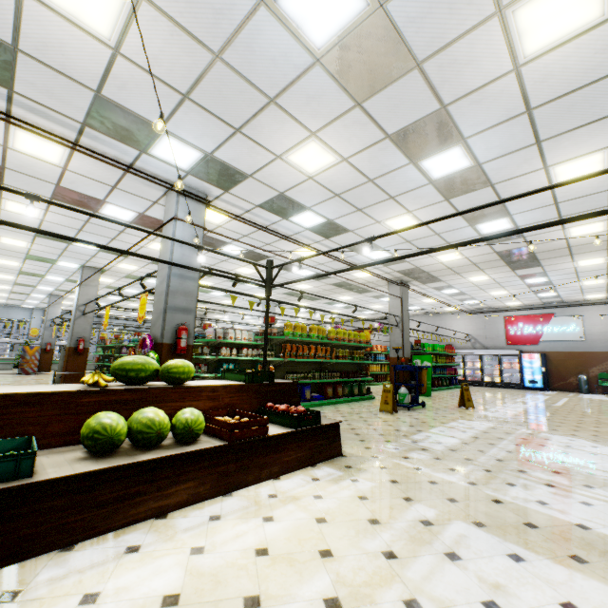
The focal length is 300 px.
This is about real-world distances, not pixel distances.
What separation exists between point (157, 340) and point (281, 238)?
4.92 meters

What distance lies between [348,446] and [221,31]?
5775 mm

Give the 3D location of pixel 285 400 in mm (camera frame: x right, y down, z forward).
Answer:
(-293, 1523, 4801)

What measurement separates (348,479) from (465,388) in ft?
24.6

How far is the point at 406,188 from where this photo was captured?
6.54m

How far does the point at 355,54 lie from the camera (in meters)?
3.72

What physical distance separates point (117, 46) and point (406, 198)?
5.66 meters

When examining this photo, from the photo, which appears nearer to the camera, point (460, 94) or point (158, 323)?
point (460, 94)

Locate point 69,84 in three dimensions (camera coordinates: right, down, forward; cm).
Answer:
(-327, -307, 425)

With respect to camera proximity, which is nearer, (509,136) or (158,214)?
(509,136)

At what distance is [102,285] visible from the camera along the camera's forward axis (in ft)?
54.6

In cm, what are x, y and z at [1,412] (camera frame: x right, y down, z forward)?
(-256, 92, 257)

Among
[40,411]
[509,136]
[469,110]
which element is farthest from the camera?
[509,136]

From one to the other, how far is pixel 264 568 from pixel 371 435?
3.95 metres

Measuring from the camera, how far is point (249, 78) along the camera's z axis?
408 centimetres

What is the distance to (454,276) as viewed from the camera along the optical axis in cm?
1302

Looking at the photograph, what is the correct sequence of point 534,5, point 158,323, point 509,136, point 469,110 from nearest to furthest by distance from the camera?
point 534,5 → point 469,110 → point 509,136 → point 158,323

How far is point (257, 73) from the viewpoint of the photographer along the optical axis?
4.01 metres

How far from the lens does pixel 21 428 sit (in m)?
2.62

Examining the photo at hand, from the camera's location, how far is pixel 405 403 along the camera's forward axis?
347 inches

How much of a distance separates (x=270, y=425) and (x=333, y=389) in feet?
19.8

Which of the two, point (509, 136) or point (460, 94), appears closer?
point (460, 94)

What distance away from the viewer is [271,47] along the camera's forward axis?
145 inches
